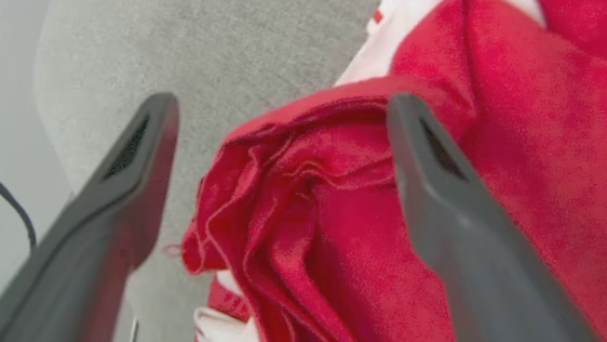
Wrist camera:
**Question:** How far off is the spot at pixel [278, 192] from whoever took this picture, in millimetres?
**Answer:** 172 millimetres

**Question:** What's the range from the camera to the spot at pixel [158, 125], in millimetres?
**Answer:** 94 millimetres

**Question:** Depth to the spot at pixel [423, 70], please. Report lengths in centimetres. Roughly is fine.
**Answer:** 15 centimetres

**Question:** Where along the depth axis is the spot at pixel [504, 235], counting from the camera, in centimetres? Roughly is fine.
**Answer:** 8 centimetres

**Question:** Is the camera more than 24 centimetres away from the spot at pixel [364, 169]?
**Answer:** No

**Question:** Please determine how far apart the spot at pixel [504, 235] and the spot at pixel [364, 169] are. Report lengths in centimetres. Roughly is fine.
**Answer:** 8 centimetres

